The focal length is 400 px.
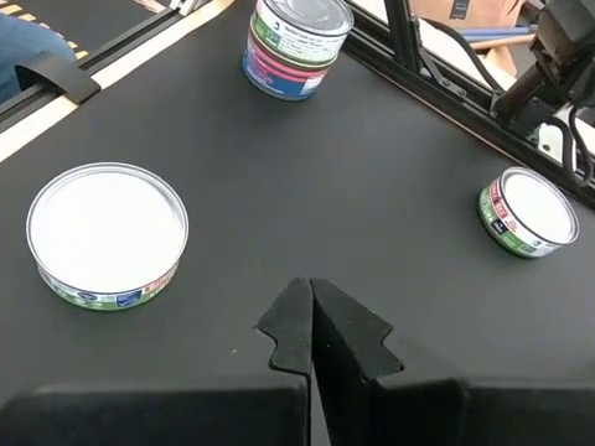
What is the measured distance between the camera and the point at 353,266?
0.308m

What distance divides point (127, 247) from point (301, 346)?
0.580 feet

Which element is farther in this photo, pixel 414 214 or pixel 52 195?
pixel 414 214

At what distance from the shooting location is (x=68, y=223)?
0.211 m

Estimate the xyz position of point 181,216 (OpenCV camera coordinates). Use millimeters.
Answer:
(-70, -4, 239)

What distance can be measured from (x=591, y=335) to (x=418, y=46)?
32.9cm

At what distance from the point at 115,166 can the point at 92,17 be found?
5.319 ft

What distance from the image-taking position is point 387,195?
0.363 metres

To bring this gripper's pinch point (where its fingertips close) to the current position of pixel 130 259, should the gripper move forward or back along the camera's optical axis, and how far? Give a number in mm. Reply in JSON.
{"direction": "forward", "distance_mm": 105}

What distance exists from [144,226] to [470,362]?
25.0cm

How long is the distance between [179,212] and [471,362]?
23.7 centimetres

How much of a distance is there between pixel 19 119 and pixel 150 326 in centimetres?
17.6

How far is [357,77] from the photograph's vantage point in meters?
0.444

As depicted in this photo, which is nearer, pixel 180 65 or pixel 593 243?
pixel 180 65

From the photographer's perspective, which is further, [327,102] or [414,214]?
[327,102]

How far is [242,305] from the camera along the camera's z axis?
258 millimetres

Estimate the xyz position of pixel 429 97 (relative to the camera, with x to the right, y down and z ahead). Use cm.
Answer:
(14.9, -14.3, 46.5)

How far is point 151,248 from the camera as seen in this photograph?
22.2 cm

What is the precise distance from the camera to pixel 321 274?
11.57 inches

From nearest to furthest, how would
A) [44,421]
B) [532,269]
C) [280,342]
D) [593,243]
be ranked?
[44,421] < [280,342] < [532,269] < [593,243]

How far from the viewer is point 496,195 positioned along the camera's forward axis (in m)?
0.380

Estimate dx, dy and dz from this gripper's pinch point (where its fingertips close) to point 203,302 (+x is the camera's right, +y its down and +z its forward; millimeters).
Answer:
(-63, 31, 140)

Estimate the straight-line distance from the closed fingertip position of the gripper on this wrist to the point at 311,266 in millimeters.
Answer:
185

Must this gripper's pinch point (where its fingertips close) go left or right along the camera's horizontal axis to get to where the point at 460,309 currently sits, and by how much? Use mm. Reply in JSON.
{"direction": "right", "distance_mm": 125}

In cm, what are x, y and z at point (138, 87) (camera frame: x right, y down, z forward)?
(-13.1, -11.2, 32.2)

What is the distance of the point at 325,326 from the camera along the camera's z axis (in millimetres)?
79

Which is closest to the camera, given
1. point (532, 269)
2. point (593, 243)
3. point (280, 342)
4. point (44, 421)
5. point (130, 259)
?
point (44, 421)
